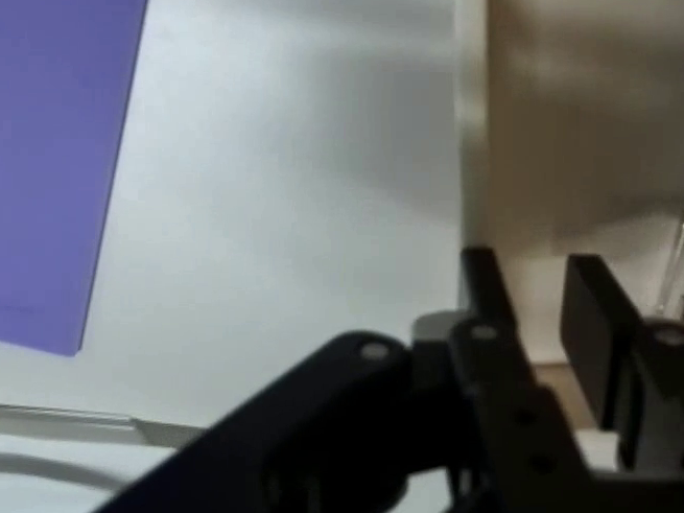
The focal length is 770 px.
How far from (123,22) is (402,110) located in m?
0.067

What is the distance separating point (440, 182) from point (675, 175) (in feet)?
0.195

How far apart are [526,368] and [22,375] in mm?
160

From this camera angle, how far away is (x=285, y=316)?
212 millimetres

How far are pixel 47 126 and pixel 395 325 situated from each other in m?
0.102

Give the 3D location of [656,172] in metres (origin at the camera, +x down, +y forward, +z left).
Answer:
(-0.021, 0.187, -0.079)

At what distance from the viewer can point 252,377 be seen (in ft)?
0.730

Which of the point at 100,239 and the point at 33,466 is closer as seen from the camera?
the point at 100,239

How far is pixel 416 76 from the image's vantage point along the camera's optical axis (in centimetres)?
17.9

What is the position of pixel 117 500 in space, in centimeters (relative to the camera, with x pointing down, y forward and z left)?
(2.8, 9.2, 2.6)

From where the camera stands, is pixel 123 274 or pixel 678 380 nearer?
pixel 678 380

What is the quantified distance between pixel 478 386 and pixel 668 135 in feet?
0.357

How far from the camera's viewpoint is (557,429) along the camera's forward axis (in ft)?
0.311

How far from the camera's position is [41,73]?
0.182 meters

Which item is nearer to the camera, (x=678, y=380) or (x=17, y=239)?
(x=678, y=380)

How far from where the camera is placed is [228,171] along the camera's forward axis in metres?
0.192

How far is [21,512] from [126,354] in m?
0.062

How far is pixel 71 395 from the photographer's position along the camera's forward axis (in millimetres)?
228

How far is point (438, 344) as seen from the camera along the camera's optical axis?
133 mm

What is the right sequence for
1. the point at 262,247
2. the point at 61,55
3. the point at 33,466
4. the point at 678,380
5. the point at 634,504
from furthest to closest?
the point at 33,466, the point at 262,247, the point at 61,55, the point at 678,380, the point at 634,504

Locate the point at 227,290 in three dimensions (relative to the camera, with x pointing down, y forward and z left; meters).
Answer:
(0.009, 0.209, 0.030)

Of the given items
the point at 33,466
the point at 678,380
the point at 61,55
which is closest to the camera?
the point at 678,380

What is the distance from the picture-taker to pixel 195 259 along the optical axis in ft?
0.671
